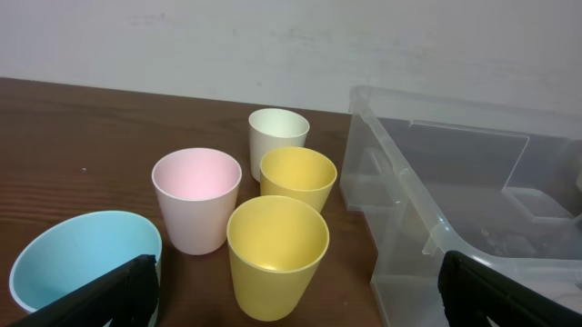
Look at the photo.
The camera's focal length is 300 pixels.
The bare white wall at (274, 45) from the point at (420, 117), distance, in cm? Format: JSON
Answer: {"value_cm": 29.7}
Q: distance between the point at (449, 282) and the point at (523, 271), in cm? Format: JSON
Answer: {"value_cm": 10.2}
What is the distance between the point at (240, 136) and the point at (72, 265), measured point to point, in cm? Format: JSON
Answer: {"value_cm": 31.4}
How much distance separates the camera from the bare white wall at (274, 45), in cm? Format: JSON
Answer: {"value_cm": 54.0}
What's the as-the-crow-flies distance from the point at (537, 134) to the point at (71, 87), in cm? Format: JSON
Answer: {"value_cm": 77.1}
distance camera the point at (449, 282)
Answer in cm. Format: JSON
Answer: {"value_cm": 9.0}
